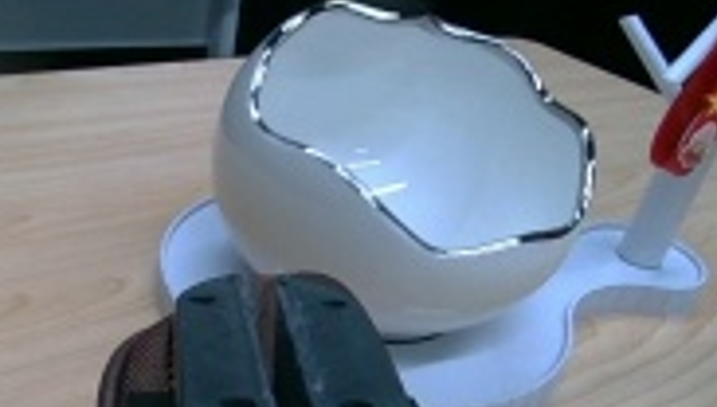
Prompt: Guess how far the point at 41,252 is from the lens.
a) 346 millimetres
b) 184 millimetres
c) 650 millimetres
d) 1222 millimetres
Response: a) 346 millimetres

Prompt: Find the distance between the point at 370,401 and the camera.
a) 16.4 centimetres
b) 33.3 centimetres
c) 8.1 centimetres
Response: c) 8.1 centimetres

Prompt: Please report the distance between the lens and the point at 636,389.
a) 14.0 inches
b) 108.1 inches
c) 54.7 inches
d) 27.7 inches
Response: a) 14.0 inches

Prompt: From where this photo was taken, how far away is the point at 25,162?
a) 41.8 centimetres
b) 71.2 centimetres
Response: a) 41.8 centimetres

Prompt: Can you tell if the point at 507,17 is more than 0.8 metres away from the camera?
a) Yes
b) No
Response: a) Yes

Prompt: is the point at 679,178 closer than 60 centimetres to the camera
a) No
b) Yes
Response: b) Yes

